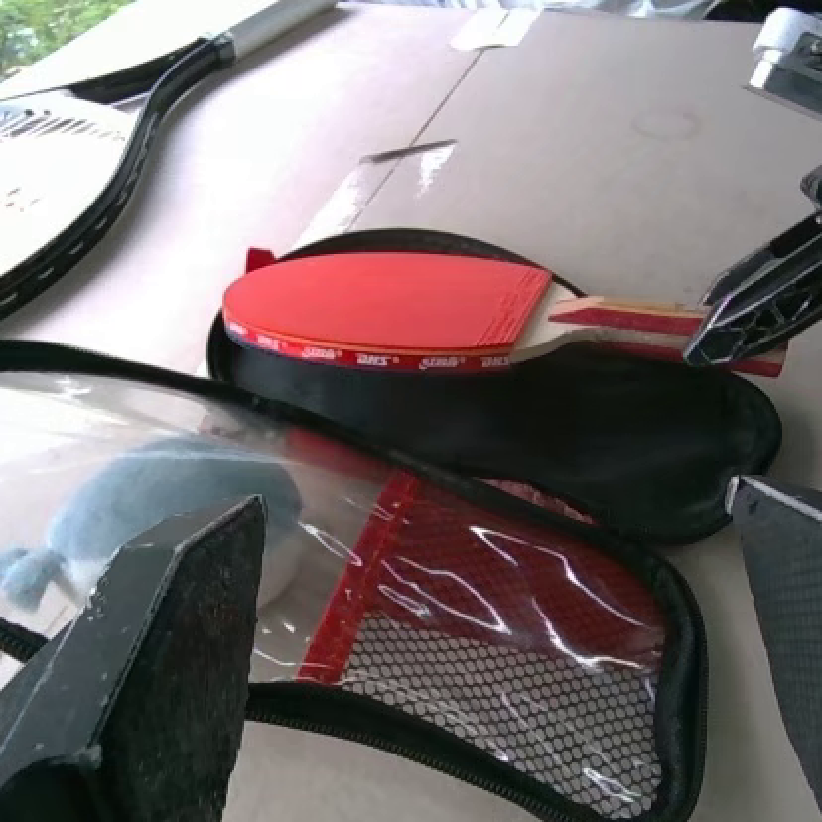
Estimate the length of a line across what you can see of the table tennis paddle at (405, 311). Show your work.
Real size ≈ 19.2 cm
Endpoints: (224, 302), (698, 327)
Size in the image = √((698 − 224)² + (327 − 302)²) = 475 px
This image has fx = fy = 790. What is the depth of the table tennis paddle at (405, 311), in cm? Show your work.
Distance from the camera = focal length × real size ÷ size in the image = 790 × 19.2 ÷ 475 = 31.9 cm
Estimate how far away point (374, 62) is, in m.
0.62
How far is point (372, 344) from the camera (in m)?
0.30
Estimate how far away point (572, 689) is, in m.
0.25
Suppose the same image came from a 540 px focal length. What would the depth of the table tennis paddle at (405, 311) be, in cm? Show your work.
Distance from the camera = focal length × real size ÷ size in the image = 540 × 19.2 ÷ 475 = 21.8 cm
